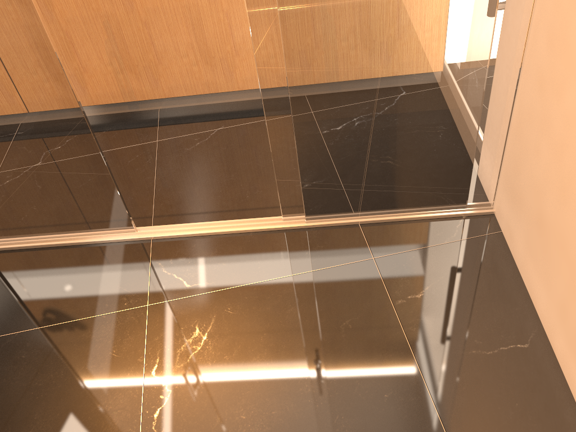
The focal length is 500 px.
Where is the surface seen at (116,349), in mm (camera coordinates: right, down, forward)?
(-686, 535, 1997)

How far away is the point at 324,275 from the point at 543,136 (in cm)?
100

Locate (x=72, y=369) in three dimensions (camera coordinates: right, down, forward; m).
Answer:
(-0.84, 0.60, 1.95)

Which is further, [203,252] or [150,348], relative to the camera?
[203,252]

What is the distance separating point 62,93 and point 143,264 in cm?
83

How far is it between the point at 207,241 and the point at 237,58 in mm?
1339

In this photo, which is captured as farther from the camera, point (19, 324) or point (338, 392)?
point (19, 324)

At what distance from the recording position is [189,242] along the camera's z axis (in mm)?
2413

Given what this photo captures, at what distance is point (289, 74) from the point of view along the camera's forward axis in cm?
188

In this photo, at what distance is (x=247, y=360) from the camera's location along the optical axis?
189 centimetres

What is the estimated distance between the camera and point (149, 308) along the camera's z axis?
2134 mm

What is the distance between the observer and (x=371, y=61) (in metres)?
1.84

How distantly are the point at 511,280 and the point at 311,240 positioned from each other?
0.86m

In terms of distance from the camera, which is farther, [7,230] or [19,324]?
[7,230]

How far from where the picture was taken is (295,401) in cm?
174

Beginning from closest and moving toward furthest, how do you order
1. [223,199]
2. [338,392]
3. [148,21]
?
[338,392] → [223,199] → [148,21]

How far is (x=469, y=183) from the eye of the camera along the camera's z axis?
2.20 m

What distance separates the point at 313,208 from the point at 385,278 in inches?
18.7

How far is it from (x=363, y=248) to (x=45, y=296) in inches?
57.4

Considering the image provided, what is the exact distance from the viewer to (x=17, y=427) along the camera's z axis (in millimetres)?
1796

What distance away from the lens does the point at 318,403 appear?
5.66 feet

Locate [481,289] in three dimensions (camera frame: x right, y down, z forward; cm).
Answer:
(78, 30, 200)

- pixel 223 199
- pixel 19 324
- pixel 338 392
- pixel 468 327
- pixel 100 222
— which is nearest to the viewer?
pixel 338 392
